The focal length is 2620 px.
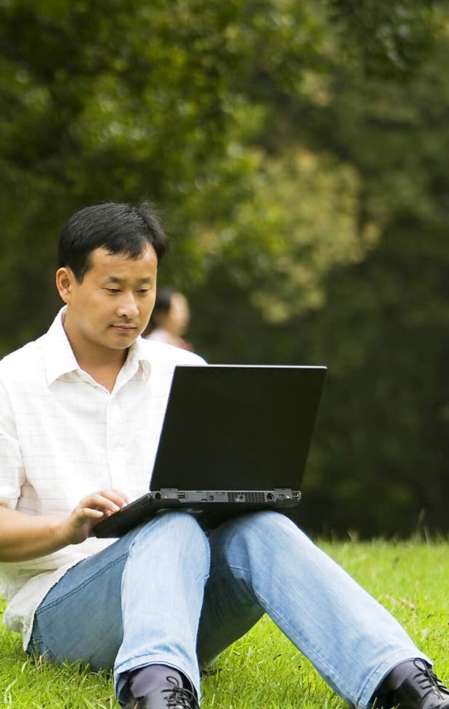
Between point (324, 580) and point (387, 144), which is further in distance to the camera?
point (387, 144)

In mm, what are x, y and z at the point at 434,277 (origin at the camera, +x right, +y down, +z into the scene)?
(3049, -1121, 38141)

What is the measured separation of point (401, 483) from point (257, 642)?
112ft

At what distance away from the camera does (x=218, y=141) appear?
21.6 metres

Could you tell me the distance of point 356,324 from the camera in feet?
128

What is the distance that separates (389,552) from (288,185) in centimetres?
1888

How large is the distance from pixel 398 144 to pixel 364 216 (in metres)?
1.34

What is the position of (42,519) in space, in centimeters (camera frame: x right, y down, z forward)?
(-49, 45, 705)

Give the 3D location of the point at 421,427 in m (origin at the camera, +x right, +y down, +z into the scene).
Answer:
(3.08, 1.15, 40.93)

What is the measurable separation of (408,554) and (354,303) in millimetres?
25378

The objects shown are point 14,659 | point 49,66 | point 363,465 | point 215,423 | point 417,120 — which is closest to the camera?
point 215,423

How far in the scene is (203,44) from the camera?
20.3 metres

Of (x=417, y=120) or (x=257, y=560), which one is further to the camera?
(x=417, y=120)

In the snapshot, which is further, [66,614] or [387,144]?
[387,144]

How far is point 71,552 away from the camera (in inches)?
302

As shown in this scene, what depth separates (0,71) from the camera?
21.5m

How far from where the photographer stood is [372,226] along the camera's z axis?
35019mm

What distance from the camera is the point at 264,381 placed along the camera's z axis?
276 inches

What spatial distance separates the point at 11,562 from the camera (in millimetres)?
7397

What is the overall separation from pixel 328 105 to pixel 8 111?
13.7 meters

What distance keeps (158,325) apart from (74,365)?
27.9ft

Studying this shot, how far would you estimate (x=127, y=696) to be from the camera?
267 inches

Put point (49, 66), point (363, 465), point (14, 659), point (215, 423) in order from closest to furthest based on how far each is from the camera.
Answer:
point (215, 423) → point (14, 659) → point (49, 66) → point (363, 465)
